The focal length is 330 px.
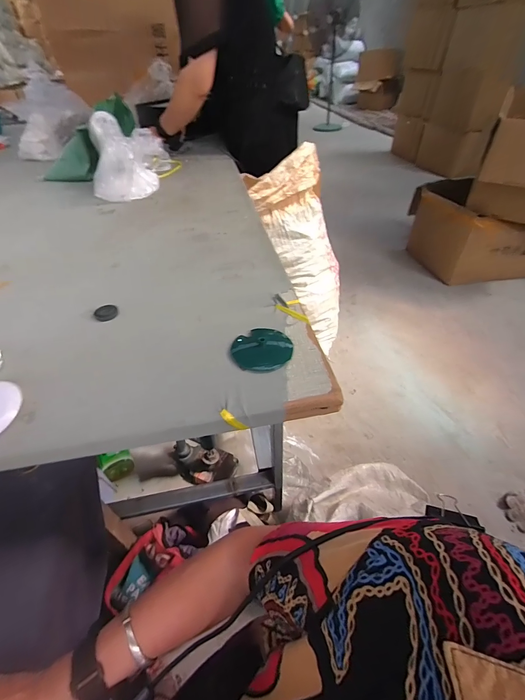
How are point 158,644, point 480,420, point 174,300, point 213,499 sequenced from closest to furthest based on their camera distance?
point 158,644 → point 174,300 → point 213,499 → point 480,420

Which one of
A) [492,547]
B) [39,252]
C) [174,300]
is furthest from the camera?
[39,252]

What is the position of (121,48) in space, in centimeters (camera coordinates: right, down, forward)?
(-54.0, -115.3, 126.3)

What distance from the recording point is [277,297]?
1.604ft

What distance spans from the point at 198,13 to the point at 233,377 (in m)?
0.97

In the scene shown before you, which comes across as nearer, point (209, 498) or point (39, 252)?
point (39, 252)

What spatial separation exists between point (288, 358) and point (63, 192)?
2.686 ft

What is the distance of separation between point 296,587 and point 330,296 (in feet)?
3.57

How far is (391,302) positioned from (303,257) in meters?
0.68

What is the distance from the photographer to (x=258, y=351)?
1.299 ft

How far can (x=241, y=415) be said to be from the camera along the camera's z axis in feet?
1.13

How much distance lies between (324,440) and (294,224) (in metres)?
0.70

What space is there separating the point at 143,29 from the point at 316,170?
35.90 inches

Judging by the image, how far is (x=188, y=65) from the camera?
0.86 m

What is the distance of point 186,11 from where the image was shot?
81.4 centimetres

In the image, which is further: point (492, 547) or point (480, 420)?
point (480, 420)

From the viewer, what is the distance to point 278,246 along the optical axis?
1.04 metres

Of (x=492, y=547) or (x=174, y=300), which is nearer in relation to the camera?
(x=492, y=547)

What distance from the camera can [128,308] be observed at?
483mm

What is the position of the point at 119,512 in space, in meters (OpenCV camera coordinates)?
(-0.322, 0.364, 0.742)

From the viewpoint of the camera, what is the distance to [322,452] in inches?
40.74

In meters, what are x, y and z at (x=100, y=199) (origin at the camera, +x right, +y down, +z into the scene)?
(-0.403, -0.375, 0.823)

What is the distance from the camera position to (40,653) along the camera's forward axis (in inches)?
14.30
